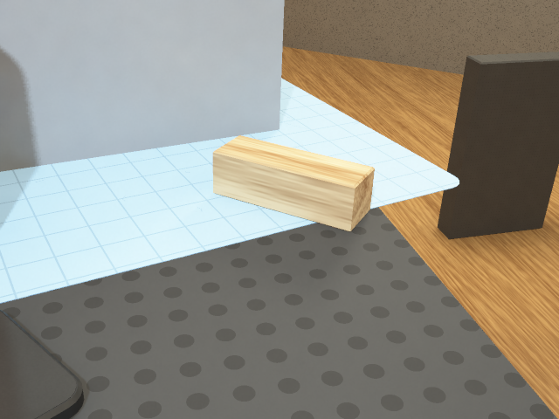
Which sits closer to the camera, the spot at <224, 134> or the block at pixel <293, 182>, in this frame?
the block at pixel <293, 182>
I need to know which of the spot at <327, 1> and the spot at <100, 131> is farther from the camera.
the spot at <327, 1>
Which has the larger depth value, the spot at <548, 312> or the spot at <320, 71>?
the spot at <320, 71>
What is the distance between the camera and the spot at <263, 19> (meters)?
0.438 m
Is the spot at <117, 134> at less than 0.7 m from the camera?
yes
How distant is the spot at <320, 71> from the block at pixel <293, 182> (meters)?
3.184 m
